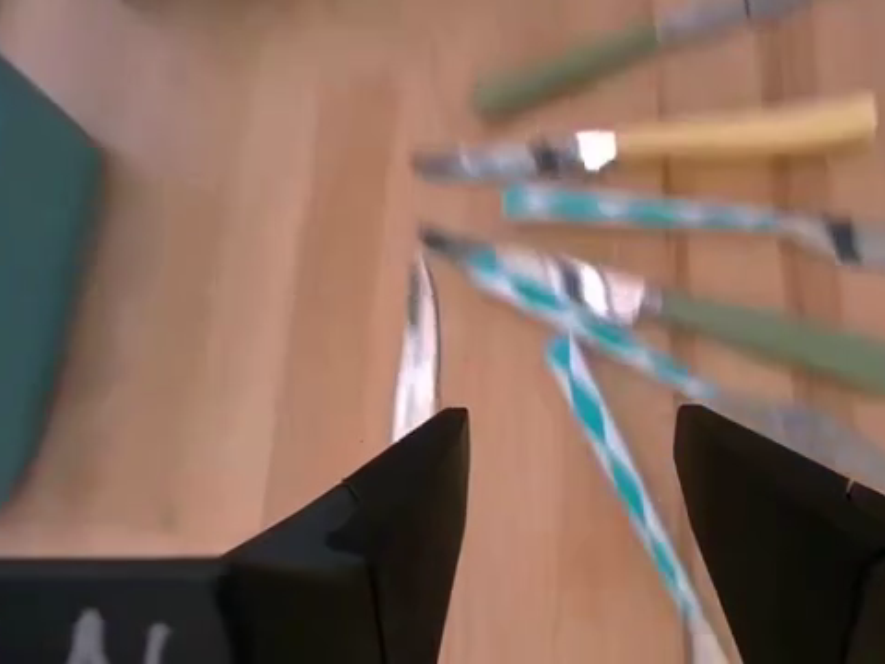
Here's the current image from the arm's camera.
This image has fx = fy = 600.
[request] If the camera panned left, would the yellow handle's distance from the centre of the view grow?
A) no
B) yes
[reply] B)
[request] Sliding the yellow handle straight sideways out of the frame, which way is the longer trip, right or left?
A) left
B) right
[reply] A)
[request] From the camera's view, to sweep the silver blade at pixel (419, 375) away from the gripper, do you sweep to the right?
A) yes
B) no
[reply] B)
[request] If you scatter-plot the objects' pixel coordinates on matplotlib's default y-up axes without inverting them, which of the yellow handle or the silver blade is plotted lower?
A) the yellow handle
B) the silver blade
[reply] A)
